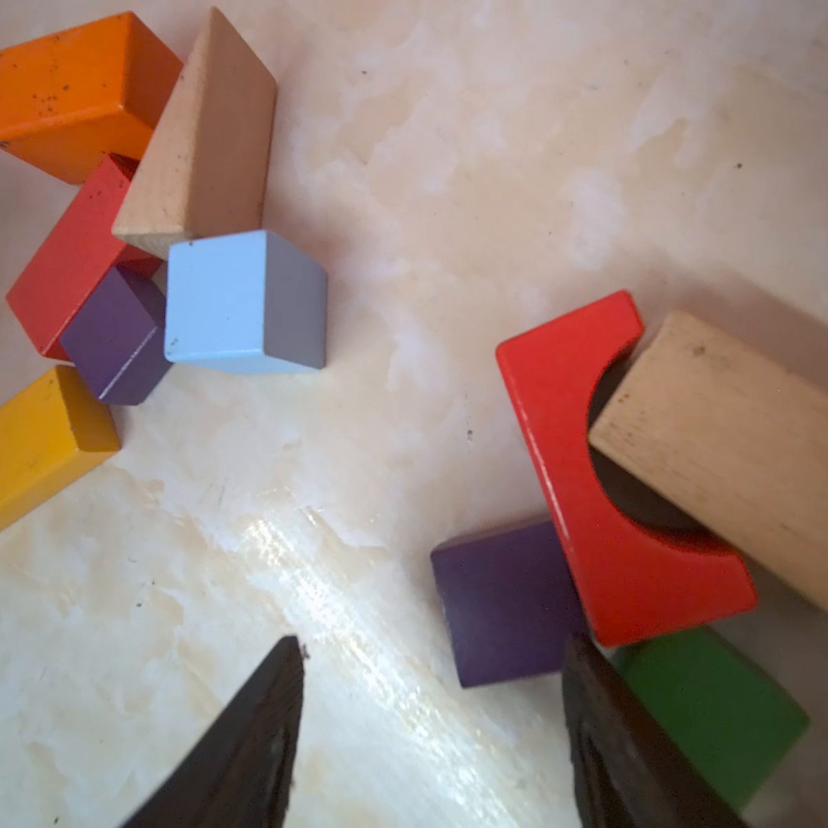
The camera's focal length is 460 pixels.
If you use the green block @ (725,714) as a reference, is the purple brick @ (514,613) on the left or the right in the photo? left
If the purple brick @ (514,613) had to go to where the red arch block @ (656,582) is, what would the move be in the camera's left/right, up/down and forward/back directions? right 2.3 cm, up 1.3 cm and back 1.7 cm
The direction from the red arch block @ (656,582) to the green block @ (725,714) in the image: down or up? down
